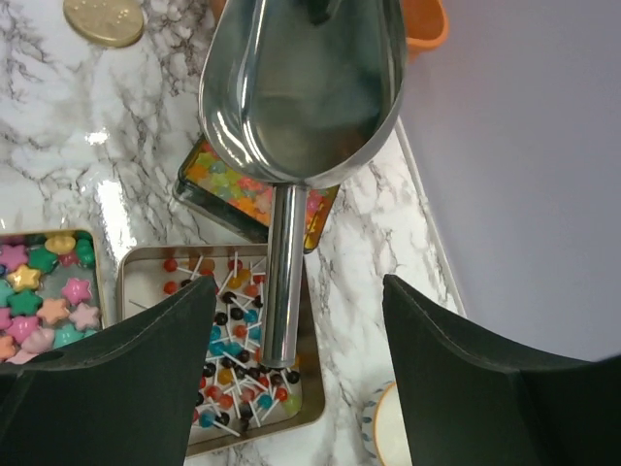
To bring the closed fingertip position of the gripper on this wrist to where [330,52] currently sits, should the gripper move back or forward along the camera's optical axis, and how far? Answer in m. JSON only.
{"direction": "forward", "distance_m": 0.080}

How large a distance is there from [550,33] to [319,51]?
1.195 ft

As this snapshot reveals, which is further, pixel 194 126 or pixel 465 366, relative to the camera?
pixel 194 126

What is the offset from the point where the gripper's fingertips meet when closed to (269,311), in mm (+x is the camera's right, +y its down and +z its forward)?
(-17, 20, 49)

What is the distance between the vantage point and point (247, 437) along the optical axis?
358 mm

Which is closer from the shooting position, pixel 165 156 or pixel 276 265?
pixel 276 265

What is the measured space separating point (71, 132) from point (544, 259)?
1.886 feet

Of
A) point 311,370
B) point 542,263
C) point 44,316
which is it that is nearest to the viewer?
point 44,316

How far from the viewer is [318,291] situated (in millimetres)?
478

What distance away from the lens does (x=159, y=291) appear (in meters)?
0.39

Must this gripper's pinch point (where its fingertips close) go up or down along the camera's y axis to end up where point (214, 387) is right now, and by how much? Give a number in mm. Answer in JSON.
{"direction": "down", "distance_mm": 132}

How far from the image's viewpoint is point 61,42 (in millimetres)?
421

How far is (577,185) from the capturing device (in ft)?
1.44

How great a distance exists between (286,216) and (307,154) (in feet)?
0.14

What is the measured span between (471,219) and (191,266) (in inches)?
15.93

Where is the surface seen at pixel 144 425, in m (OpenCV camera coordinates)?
(-0.037, 0.042, 0.084)

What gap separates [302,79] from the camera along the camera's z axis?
233 mm

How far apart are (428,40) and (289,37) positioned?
346mm

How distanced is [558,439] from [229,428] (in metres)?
0.37

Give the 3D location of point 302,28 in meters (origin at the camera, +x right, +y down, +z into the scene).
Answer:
(-0.007, -0.126, 0.232)

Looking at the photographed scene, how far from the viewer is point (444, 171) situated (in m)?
0.60

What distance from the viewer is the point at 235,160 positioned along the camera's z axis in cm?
21.8

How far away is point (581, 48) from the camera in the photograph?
41.4 centimetres

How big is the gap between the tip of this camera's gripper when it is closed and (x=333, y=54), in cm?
15.2

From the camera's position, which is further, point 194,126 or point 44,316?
point 194,126

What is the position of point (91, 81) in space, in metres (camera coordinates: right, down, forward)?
(-0.249, -0.173, 0.423)

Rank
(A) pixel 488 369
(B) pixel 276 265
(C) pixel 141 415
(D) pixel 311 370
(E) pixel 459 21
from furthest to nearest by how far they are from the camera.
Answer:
1. (E) pixel 459 21
2. (D) pixel 311 370
3. (B) pixel 276 265
4. (C) pixel 141 415
5. (A) pixel 488 369
